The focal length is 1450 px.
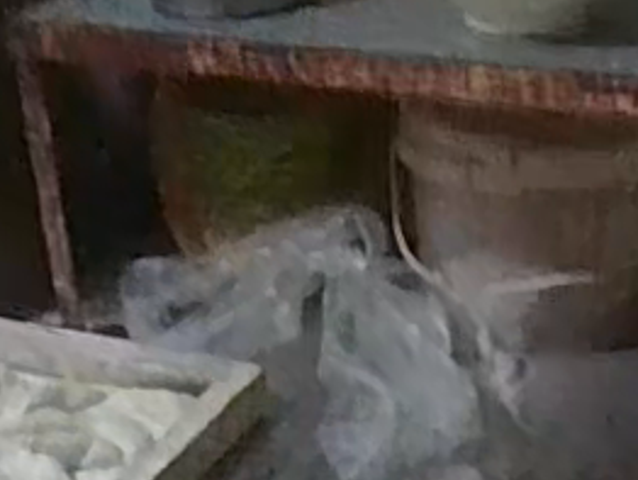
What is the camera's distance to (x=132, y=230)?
53.09 inches

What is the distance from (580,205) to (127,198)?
42.7cm

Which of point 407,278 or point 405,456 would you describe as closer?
point 405,456

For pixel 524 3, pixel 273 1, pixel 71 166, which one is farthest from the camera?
pixel 71 166

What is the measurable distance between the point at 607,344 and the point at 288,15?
388 millimetres

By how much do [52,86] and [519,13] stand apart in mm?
414

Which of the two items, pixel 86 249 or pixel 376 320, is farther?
pixel 86 249

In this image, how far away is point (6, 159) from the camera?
1.274 meters

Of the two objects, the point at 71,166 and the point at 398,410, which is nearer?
the point at 398,410

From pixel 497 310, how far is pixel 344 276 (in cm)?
14.3

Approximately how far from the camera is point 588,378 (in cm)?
119.9

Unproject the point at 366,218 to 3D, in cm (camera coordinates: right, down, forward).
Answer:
(4.0, -1.8, 122.5)

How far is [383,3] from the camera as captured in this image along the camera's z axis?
3.907 feet

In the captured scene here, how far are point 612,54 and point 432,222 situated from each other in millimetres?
257

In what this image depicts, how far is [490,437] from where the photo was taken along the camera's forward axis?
1122 millimetres

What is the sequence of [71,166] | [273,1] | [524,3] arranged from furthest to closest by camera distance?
[71,166], [273,1], [524,3]

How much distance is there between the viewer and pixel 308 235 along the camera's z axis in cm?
124.8

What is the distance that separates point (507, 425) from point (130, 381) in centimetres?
32.1

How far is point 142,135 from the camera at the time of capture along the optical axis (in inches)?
53.04

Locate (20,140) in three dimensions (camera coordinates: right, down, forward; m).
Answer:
(-0.253, -0.084, 1.253)

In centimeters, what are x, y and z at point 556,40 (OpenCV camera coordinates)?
(17.1, -14.4, 105.0)

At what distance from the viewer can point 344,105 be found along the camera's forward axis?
4.145 ft

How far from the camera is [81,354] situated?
1278 mm
